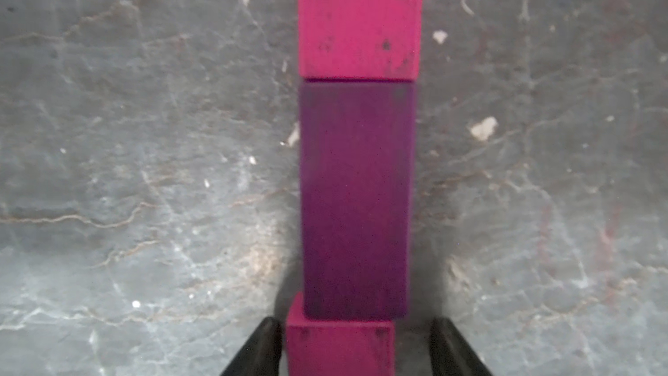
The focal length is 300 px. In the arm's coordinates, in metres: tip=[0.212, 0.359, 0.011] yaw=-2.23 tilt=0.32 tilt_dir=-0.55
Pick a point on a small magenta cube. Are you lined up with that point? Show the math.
Small magenta cube: pixel (340, 374)
Going straight down, the gripper lands at: (361, 330)
Gap right in the picture ≈ -0.005 m
Gap up in the picture ≈ -0.003 m
Picture right, in the arm's axes = (cos(yaw), sin(yaw)) = (cos(-2.23), sin(-2.23)) = (-0.612, -0.790)
Picture up, in the arm's axes = (-sin(yaw), cos(yaw)) = (0.790, -0.612)
Move = gap right × picture right + gap up × picture up = -0.005 × (-0.612, -0.790) + (-0.003) × (0.790, -0.612) = (0.001, 0.006) m
New position = tip + move = (0.212, 0.359) + (0.001, 0.006) = (0.213, 0.365) m
Distance to move = √(0.001² + 0.006²) = 0.006 m
Lined up (within 0.02 m)? 0.006 < 0.02, so yes
